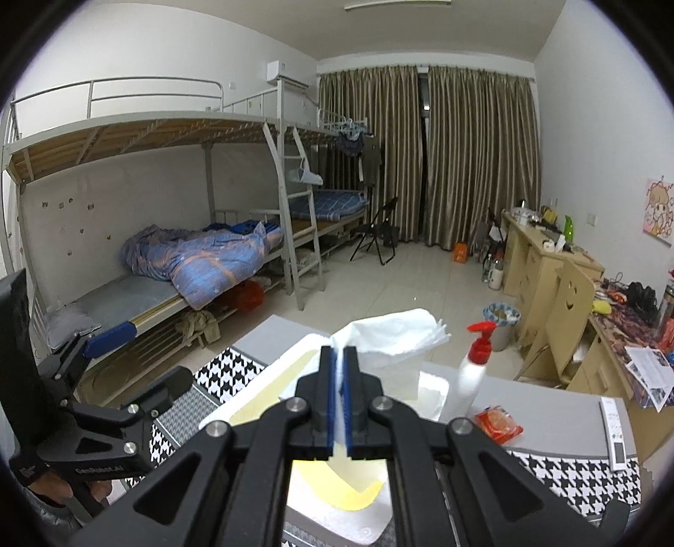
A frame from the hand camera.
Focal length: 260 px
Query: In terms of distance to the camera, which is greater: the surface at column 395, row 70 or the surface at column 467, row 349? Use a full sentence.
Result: Of the surface at column 395, row 70 and the surface at column 467, row 349, the more remote from the camera is the surface at column 395, row 70.
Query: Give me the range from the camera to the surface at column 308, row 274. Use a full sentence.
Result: From the viewpoint of this photo, the surface at column 308, row 274 is 270 cm away.
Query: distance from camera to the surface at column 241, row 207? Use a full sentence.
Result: The surface at column 241, row 207 lies at roughly 276 cm from the camera.
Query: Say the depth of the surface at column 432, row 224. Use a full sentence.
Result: The distance from the camera to the surface at column 432, row 224 is 349 cm.
